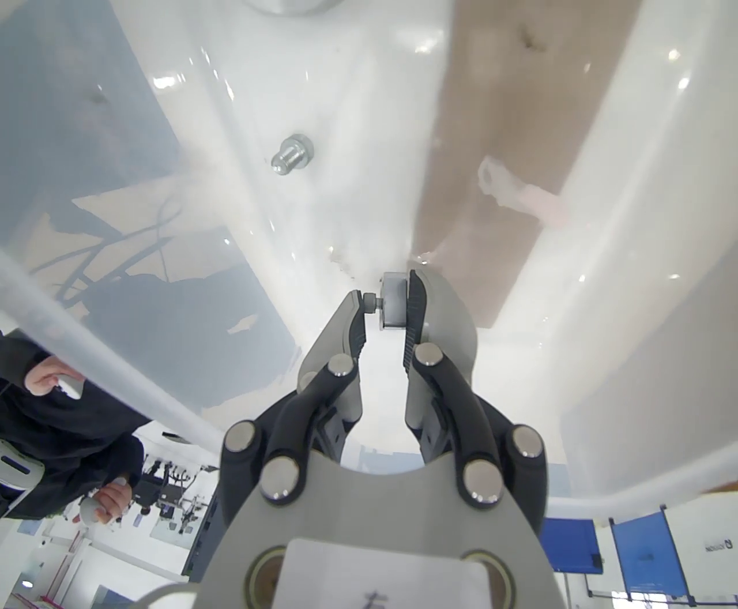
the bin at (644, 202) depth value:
12 centimetres
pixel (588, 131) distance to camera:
10 centimetres
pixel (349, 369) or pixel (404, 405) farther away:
pixel (404, 405)
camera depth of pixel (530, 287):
16 centimetres
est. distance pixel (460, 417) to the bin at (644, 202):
13 centimetres
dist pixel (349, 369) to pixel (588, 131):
13 centimetres
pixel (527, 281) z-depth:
16 centimetres
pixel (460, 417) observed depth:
7 centimetres
